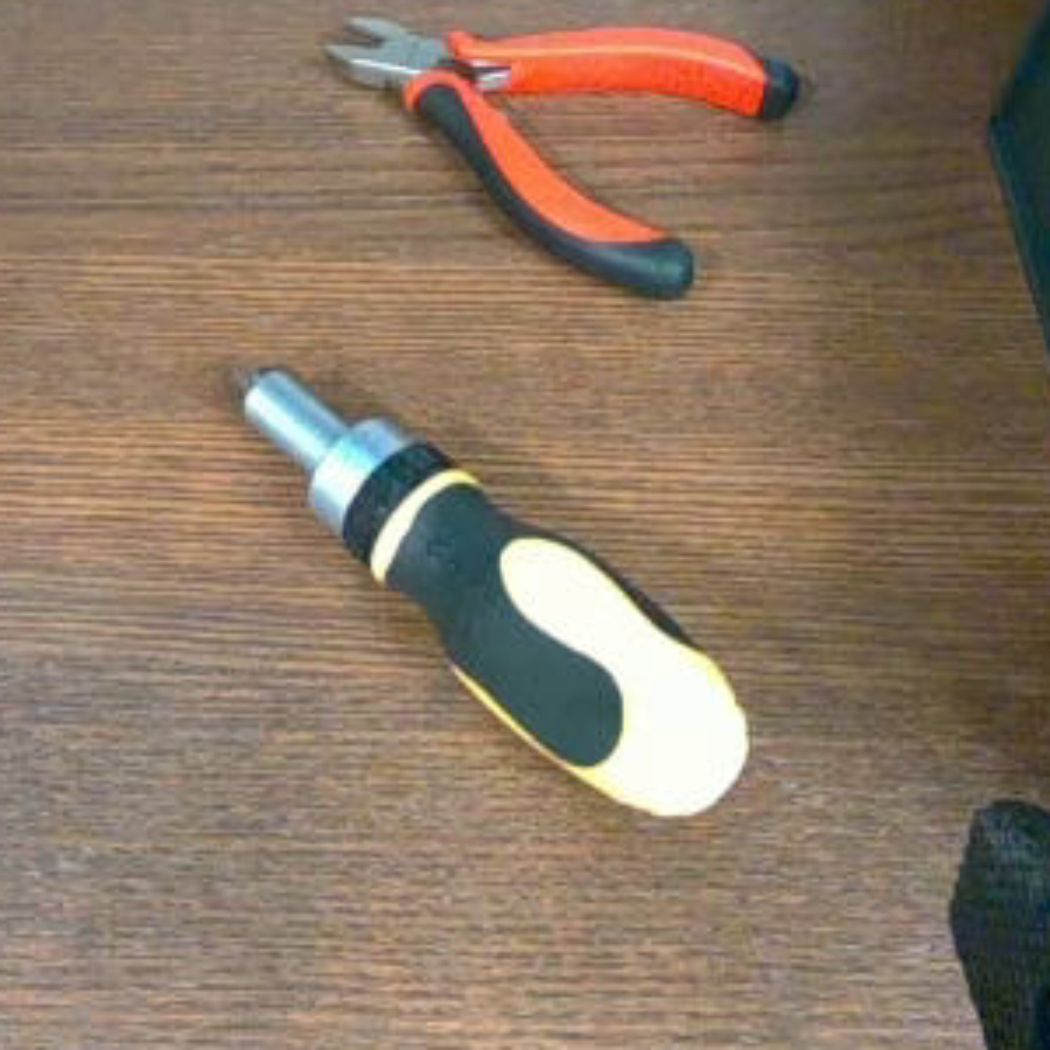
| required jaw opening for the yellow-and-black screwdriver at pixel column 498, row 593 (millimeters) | 24 |
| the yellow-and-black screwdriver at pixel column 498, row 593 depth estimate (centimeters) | 18.0 |
